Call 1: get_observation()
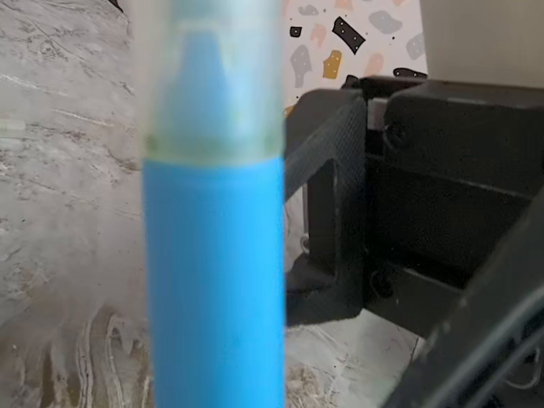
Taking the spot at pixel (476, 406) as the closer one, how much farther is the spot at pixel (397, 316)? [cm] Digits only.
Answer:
7.5
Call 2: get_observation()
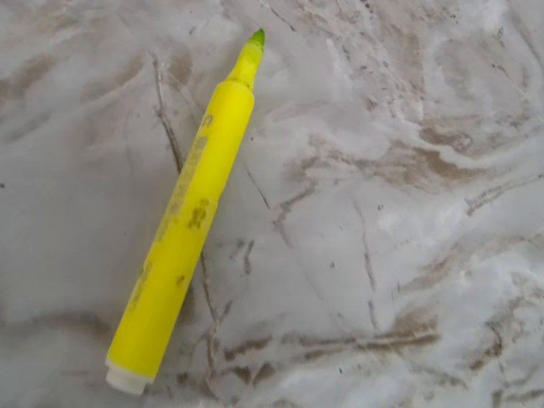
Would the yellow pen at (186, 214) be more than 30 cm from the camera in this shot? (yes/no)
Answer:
no
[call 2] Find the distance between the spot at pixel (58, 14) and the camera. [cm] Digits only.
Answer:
16.7
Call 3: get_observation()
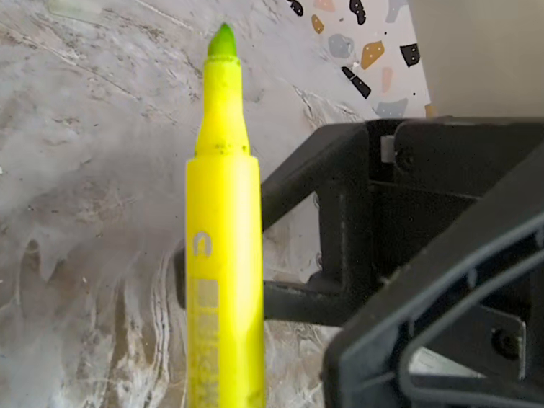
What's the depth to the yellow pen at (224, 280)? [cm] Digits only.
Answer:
9.1
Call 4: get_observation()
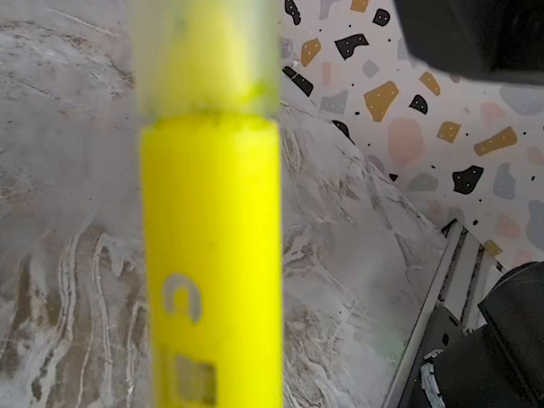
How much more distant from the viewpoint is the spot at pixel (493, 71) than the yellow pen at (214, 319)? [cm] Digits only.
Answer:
7.0
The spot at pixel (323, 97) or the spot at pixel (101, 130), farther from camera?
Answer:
spot at pixel (323, 97)
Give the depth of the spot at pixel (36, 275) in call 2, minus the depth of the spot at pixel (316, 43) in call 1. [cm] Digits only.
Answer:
-58.0
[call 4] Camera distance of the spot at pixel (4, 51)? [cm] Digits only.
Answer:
35.8
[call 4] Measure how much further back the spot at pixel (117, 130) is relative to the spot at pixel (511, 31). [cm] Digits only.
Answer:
26.5
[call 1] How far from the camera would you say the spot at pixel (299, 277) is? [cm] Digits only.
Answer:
14.9
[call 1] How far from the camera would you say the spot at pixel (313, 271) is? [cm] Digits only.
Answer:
15.2
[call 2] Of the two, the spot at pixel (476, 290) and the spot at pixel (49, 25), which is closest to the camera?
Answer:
spot at pixel (49, 25)
